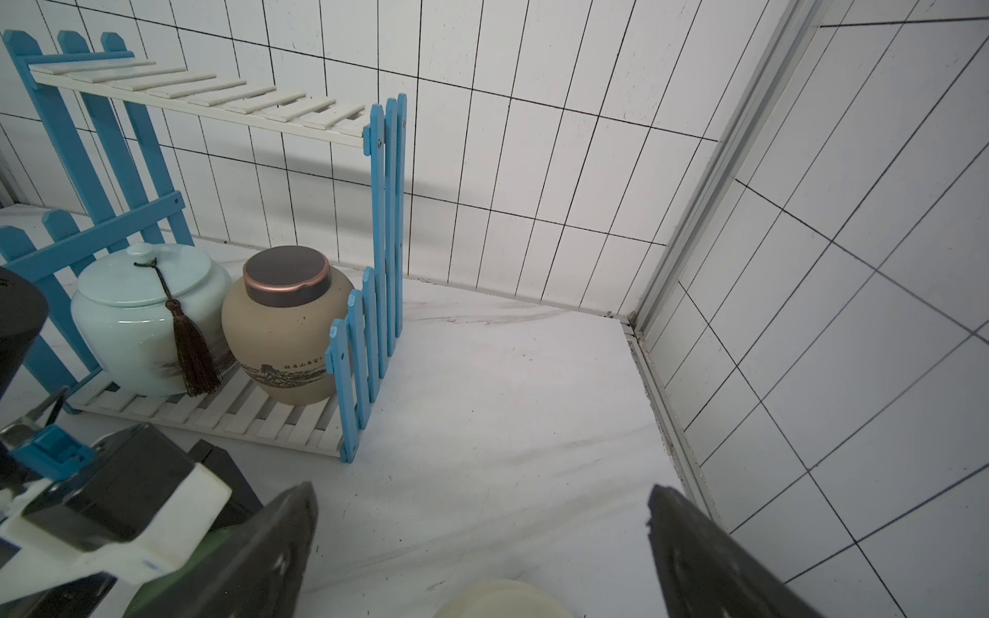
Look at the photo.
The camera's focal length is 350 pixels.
> Estimate the distance between the camera and the tassel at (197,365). (in centimetres) Reply in plain English.
The z-distance from the camera to the tassel is 33.1 centimetres.
> Please estimate the fingertips' distance from the brown jar. (in centimetres) Reply in plain English.
Distance from the fingertips to the brown jar: 27.8 centimetres.
> Should you shift left or right to be lined up with the tassel? Reply in plain English.
To line up with the tassel, the gripper must shift left.
> how much left or right till im lined up with the lid at (118,284)
(in centimetres) Reply in plain English.
The arm's lateral step to align the jaws with the lid at (118,284) is 32.4 centimetres to the left.
